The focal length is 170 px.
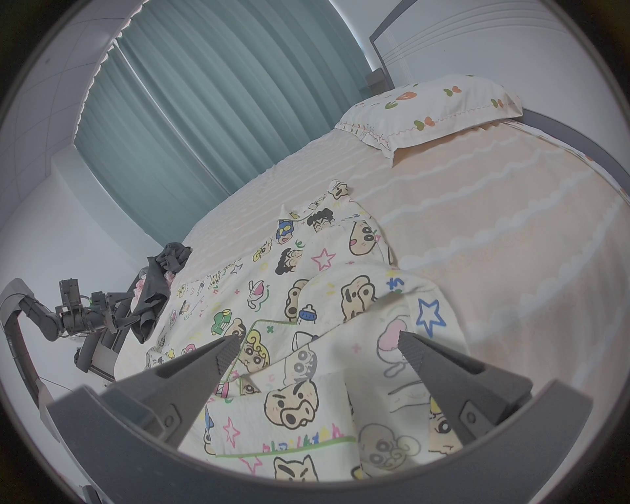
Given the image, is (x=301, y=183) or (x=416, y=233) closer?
(x=416, y=233)

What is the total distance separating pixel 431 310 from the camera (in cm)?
9.8

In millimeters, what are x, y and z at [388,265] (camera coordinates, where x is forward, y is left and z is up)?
(136, -62, -11)

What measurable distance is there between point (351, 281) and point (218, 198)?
1.89 meters

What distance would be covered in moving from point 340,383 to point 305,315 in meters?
0.07

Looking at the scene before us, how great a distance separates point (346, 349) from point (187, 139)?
195.5 cm

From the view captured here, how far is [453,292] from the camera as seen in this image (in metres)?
0.11

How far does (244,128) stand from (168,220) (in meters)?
1.55

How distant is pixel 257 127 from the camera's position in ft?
3.86

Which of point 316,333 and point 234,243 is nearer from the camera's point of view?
point 316,333

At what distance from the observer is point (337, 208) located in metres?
0.27

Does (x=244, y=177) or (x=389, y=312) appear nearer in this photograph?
(x=389, y=312)

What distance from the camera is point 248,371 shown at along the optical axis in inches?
6.07

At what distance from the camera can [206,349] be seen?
0.204ft

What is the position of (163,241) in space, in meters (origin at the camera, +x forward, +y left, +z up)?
(1.997, 2.217, 0.164)

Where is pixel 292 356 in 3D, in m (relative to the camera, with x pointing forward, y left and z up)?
(0.153, 0.022, -0.103)

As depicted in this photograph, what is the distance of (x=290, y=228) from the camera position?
29.8 cm

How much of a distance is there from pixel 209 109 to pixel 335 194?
1.62m

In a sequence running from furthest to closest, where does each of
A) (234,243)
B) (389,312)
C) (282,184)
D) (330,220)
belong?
(282,184)
(234,243)
(330,220)
(389,312)

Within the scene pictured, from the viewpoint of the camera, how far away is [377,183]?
0.27 meters

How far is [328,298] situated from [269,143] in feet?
5.04

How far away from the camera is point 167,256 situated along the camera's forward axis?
662 millimetres

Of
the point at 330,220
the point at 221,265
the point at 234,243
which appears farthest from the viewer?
the point at 234,243
